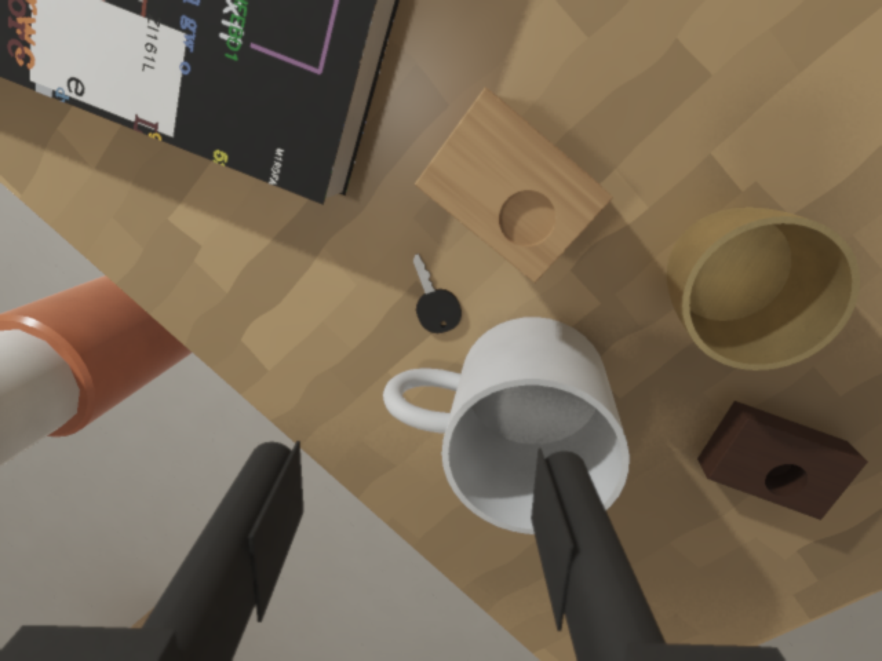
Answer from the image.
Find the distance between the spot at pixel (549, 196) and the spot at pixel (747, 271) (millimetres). 132
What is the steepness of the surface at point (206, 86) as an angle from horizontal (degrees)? 0
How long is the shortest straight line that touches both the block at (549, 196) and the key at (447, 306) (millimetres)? 44
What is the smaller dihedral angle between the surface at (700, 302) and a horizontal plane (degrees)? 0
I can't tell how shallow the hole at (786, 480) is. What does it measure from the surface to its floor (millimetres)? 17
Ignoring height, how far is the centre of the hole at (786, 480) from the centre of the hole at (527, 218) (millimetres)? 209
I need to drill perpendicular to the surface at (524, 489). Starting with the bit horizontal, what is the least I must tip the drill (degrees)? 0
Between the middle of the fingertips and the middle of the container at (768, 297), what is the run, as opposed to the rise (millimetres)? 130
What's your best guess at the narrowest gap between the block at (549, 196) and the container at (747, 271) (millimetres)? 49
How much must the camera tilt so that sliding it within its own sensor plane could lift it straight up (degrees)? 67
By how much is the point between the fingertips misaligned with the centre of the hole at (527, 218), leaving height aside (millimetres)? 60
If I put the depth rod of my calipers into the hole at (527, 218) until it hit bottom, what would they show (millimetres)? 4
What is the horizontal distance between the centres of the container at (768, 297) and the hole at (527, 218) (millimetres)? 109
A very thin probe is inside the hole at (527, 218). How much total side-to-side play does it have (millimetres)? 22
